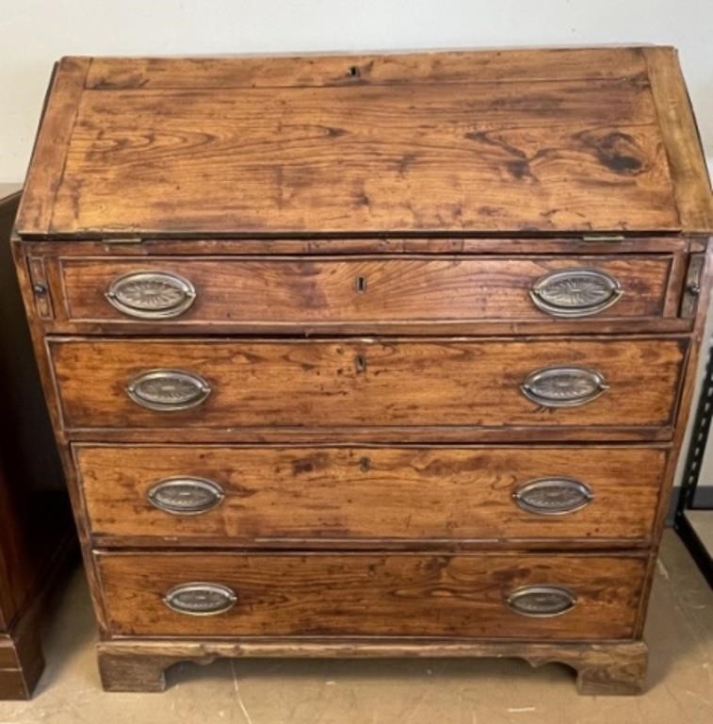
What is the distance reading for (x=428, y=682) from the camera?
5.57 feet

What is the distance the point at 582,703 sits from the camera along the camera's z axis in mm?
1639

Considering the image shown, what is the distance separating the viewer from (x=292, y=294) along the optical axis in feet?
4.22

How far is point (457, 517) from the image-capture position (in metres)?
1.47

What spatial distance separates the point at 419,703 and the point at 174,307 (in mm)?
957

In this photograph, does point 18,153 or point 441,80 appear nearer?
point 441,80

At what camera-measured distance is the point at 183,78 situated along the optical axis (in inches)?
56.9

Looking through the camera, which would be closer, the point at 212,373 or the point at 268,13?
the point at 212,373

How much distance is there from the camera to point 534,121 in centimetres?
136

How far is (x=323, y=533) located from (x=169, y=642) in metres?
0.42

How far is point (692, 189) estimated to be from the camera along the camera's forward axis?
1.27 m

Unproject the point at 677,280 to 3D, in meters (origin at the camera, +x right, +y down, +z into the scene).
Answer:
(0.50, -0.13, 1.26)

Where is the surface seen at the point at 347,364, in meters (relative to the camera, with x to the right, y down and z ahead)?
(-0.02, 0.00, 1.34)

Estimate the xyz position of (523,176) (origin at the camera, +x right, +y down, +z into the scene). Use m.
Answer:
(0.27, -0.30, 1.30)

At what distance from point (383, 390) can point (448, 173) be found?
37 centimetres

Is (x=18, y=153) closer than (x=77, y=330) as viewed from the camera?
No

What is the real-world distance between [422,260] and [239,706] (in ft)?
3.30

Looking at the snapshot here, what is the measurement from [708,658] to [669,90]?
1178 mm

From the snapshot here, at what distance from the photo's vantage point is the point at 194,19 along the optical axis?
1.69 metres

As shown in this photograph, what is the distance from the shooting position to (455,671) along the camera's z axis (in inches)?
67.7

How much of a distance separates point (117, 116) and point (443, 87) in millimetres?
568
